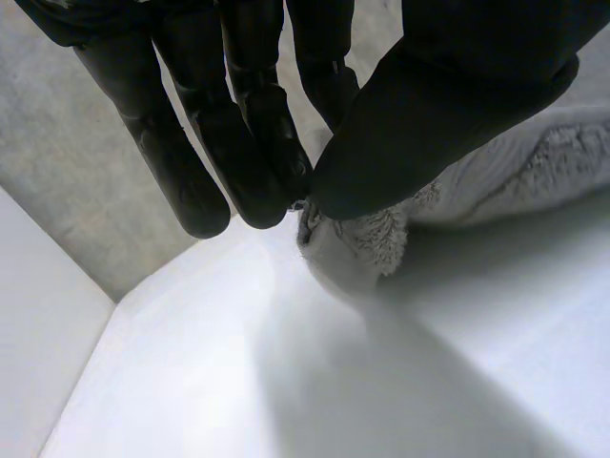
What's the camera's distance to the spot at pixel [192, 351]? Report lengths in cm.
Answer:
31.4 centimeters.
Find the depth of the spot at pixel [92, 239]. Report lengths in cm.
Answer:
60.6 centimeters.
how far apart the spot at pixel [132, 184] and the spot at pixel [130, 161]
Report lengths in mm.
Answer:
37 millimeters.
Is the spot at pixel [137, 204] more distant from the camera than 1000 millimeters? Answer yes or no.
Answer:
No.
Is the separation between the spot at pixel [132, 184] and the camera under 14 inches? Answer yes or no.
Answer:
No.
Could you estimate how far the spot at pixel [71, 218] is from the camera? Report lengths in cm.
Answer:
59.1 centimeters.
